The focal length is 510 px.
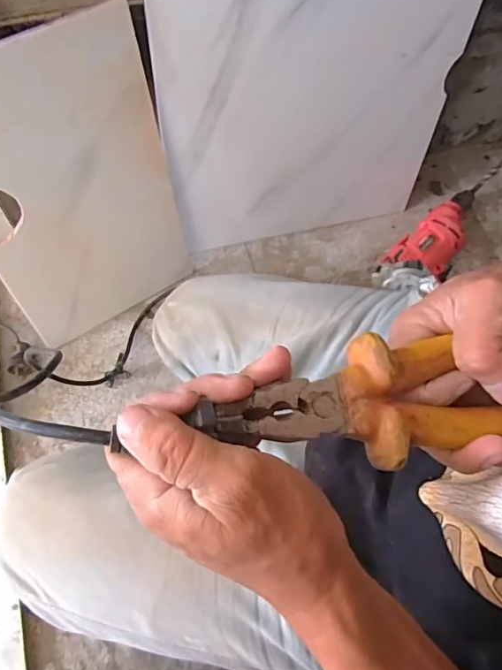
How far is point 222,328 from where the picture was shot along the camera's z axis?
58.6 centimetres

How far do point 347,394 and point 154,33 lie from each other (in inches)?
18.23

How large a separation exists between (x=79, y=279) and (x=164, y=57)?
0.299 m

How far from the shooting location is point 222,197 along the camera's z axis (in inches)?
29.52

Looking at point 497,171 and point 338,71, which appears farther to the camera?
point 497,171

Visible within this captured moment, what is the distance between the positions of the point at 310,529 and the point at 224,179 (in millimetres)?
593

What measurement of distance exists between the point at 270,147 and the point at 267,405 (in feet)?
1.780

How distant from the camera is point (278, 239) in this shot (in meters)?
0.846

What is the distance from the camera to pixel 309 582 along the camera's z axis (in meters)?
0.216

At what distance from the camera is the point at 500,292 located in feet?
0.841

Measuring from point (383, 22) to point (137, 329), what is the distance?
20.15 inches

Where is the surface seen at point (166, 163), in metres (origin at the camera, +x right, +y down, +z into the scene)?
(-0.110, -0.223, 0.653)

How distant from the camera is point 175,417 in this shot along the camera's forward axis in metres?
0.226

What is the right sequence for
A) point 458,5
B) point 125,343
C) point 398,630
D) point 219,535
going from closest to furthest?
point 219,535 → point 398,630 → point 458,5 → point 125,343

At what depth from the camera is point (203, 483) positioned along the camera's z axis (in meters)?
0.210

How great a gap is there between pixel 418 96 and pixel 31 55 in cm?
50.5

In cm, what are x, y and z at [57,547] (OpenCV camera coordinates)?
(-17.2, 18.7, 45.0)

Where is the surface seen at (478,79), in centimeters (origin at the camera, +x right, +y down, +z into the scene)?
(34.2, -38.8, 78.4)

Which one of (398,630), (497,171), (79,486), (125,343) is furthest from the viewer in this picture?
(497,171)

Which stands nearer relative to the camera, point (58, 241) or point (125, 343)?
point (58, 241)

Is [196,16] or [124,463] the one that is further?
[196,16]

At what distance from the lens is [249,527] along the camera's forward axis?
0.207 meters

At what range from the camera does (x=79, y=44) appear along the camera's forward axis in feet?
1.595
